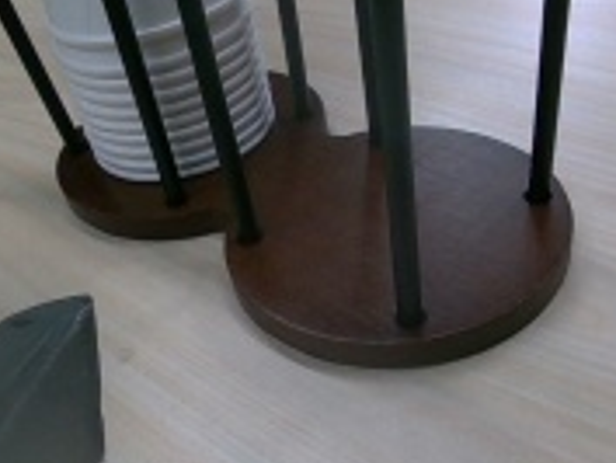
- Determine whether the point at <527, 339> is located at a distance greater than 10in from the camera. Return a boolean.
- False
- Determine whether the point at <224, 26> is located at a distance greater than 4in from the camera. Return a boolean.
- True
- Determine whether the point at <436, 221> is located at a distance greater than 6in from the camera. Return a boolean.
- True
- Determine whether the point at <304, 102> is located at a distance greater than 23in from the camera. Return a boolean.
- False
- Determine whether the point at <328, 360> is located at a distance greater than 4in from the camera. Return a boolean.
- True
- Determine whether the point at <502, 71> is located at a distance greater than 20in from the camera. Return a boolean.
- False
